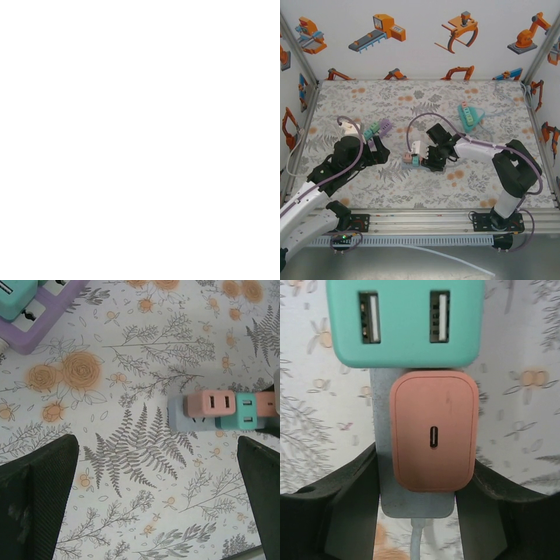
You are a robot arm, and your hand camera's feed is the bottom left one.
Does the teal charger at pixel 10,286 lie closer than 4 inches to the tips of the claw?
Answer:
Nope
